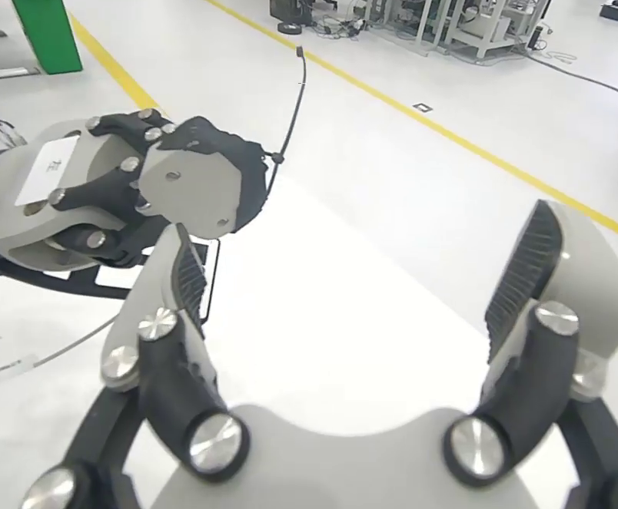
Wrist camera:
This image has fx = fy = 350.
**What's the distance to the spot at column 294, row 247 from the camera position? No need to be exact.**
538 mm

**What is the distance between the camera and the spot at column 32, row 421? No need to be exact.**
379 mm

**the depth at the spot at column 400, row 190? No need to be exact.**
1748 mm

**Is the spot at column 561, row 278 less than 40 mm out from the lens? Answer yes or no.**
No

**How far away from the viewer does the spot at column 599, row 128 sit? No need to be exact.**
2373 mm

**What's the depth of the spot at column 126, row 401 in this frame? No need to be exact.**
83 mm

